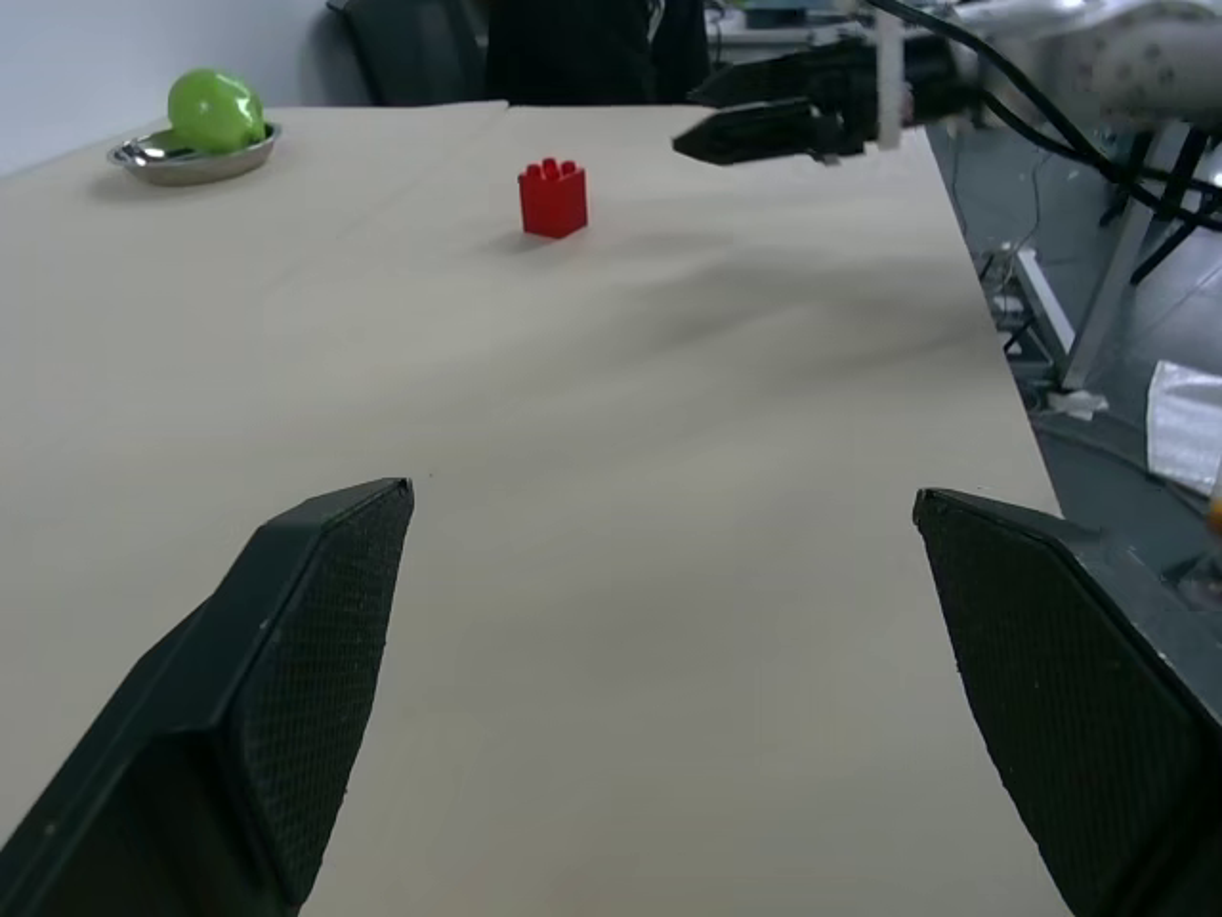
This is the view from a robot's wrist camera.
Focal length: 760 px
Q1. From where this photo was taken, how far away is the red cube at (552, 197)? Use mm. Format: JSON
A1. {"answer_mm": 466}

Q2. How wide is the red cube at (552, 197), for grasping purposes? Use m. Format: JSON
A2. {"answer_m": 0.042}

